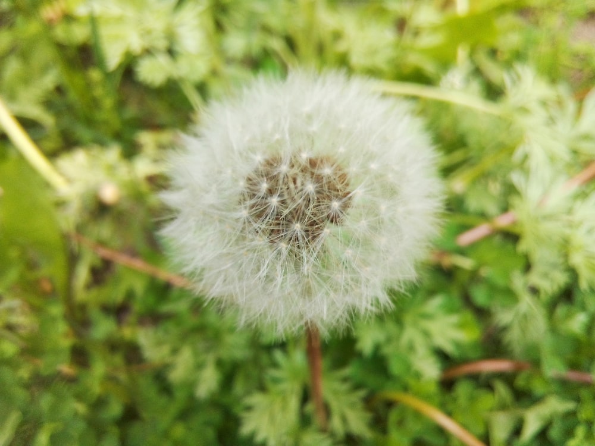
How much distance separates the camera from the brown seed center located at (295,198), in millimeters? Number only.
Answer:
84
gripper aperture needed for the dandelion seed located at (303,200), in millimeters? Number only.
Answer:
44
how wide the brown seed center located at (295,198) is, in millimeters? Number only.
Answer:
16
